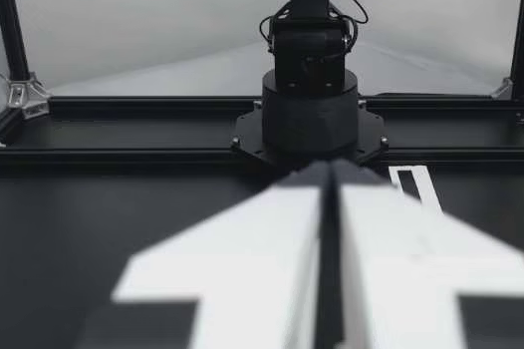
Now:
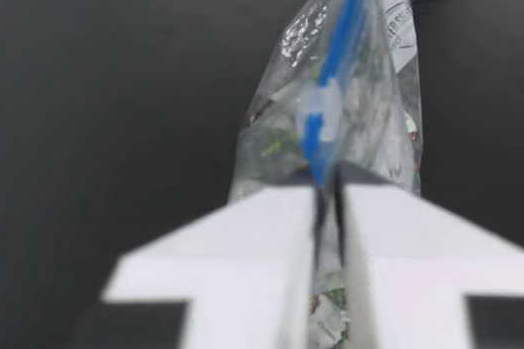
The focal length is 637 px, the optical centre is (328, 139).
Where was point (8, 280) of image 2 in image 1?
out of view
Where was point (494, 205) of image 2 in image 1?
out of view
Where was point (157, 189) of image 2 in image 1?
out of view
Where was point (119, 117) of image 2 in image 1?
out of view
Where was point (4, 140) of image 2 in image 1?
out of view
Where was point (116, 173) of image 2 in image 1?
out of view
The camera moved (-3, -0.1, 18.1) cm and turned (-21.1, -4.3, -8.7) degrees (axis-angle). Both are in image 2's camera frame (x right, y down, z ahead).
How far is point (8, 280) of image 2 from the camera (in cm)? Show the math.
Match in image 1: out of view, so can't triangulate
Estimated depth ~ 26.0 cm
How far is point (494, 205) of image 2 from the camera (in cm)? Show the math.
Match in image 1: out of view, so can't triangulate
Estimated depth ~ 31.1 cm
